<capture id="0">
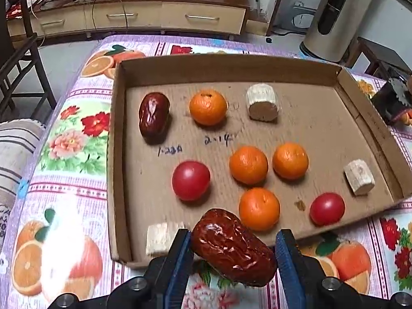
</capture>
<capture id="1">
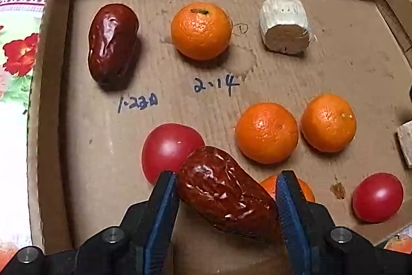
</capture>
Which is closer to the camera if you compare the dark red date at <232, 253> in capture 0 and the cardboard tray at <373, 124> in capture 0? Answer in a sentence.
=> Of the dark red date at <232, 253> in capture 0 and the cardboard tray at <373, 124> in capture 0, the camera is closer to the dark red date.
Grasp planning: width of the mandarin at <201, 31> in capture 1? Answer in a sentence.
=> The estimated width of the mandarin at <201, 31> in capture 1 is 0.036 m.
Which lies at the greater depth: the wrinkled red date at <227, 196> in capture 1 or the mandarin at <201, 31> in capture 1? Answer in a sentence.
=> Looking at the wrinkled red date at <227, 196> in capture 1 and the mandarin at <201, 31> in capture 1, the one further back is the mandarin.
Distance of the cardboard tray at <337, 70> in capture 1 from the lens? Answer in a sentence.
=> The camera is separated from the cardboard tray at <337, 70> in capture 1 by 0.211 m.
